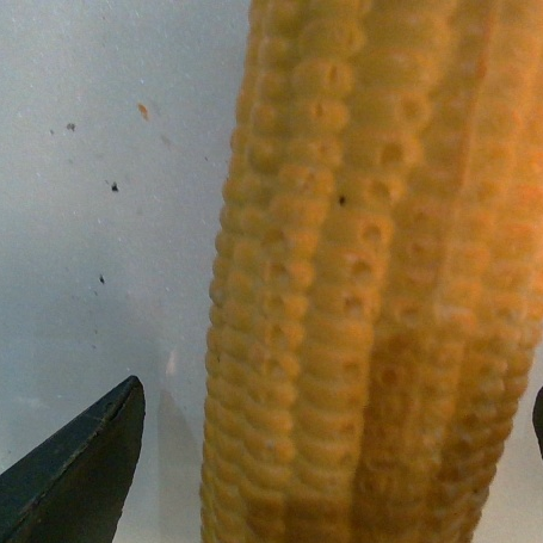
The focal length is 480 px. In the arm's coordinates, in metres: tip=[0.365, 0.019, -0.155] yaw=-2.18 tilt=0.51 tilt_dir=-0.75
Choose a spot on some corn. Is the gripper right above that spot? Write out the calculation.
Corn: pixel (413, 136)
Going straight down, the gripper lands at: (335, 398)
Error right in the image ≈ 0.003 m
Error up in the image ≈ 0.043 m
Image right, in the arm's axes = (cos(yaw), sin(yaw)) = (cos(-2.18), sin(-2.18)) = (-0.572, -0.820)
Image up, in the arm's axes = (-sin(yaw), cos(yaw)) = (0.820, -0.572)
Move = error right × image right + error up × image up = 0.003 × (-0.572, -0.820) + 0.043 × (0.820, -0.572) = (0.034, -0.027) m
New position = tip + move = (0.365, 0.019) + (0.034, -0.027) = (0.399, -0.008) m
Distance to move = √(0.034² + (-0.027)²) = 0.043 m
Lined up (within 0.02 m)? 0.043 ≥ 0.02, so no
